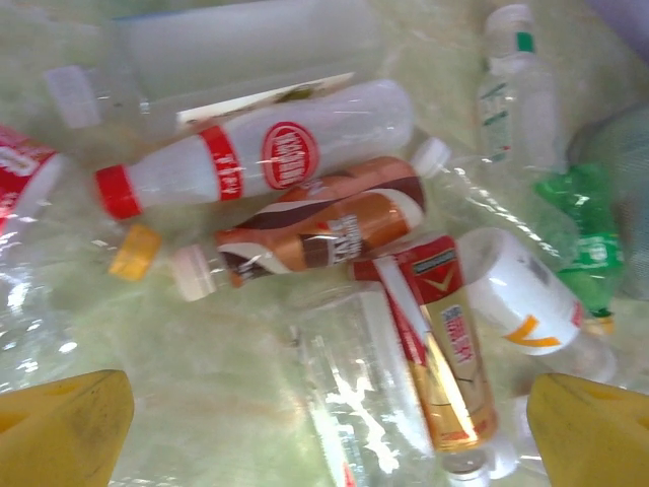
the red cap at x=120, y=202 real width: 0.6 in
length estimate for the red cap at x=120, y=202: 1.1 in
